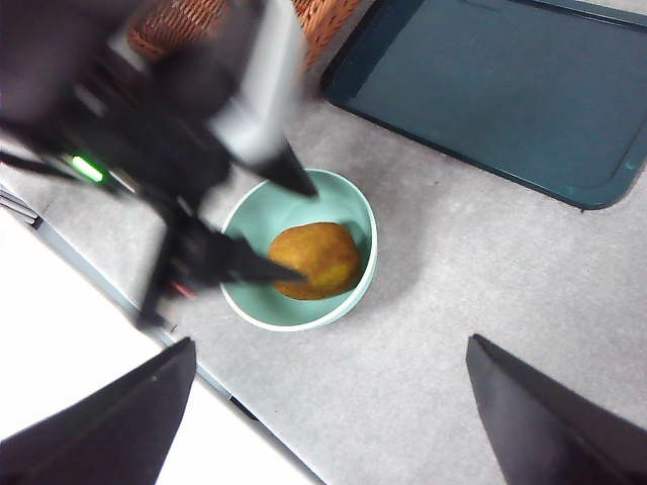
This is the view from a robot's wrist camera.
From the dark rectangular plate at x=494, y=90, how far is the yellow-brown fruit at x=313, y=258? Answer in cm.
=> 20.4 centimeters
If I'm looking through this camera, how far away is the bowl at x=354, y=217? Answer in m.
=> 0.355 meters
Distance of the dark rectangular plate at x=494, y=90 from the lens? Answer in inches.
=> 14.6 inches
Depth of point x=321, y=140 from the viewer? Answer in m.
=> 0.411 meters
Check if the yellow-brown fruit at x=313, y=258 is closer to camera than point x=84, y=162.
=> No
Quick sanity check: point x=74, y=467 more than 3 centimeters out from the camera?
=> Yes
